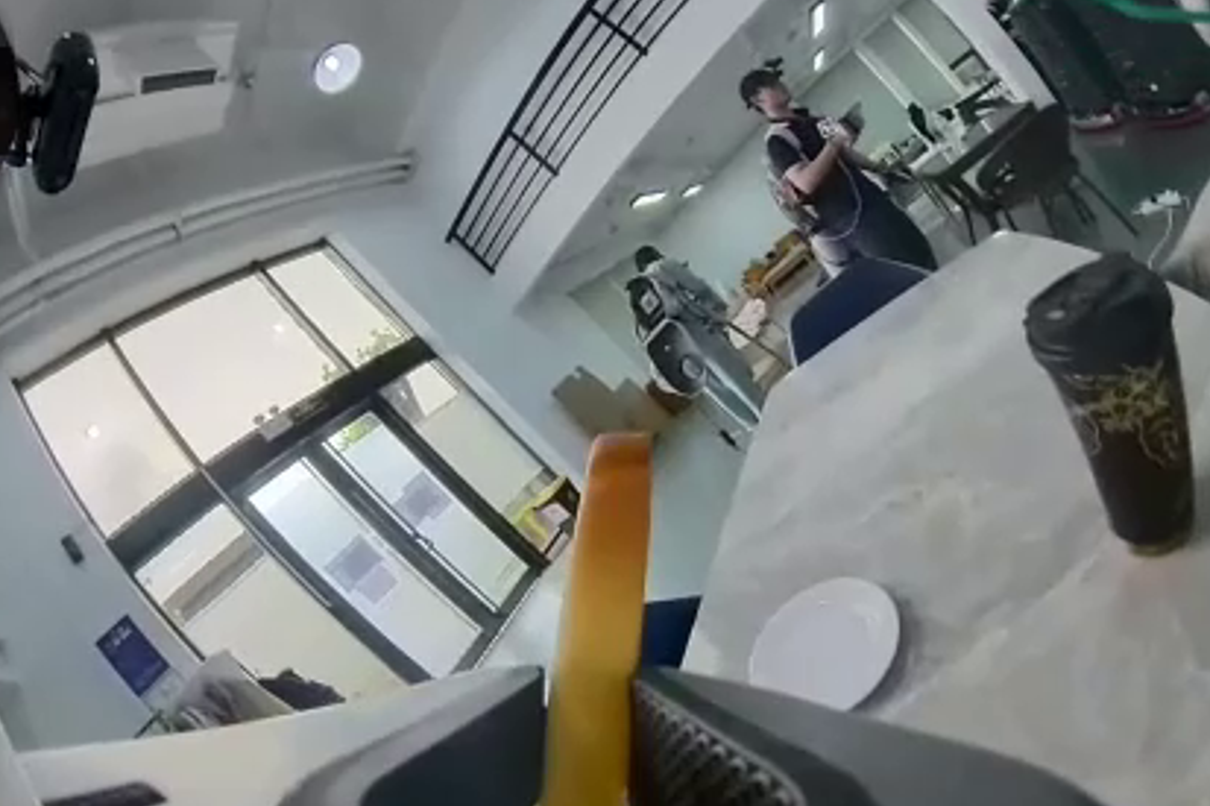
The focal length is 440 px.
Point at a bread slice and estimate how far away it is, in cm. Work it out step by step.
Location: (599, 572)
Edge pixels: (554, 647), (641, 660)
Size in pixels = sqrt((641 - 554)^2 + (660 - 647)^2) = 88 px
True size ≈ 2.2 cm
Distance = focal length * true size / size in pixels = 440 * 2.2 / 88 = 11.0 cm
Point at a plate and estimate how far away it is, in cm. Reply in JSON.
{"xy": [827, 643], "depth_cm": 36.8}
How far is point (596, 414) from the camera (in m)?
5.186
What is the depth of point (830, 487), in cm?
55.6
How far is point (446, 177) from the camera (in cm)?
483.7
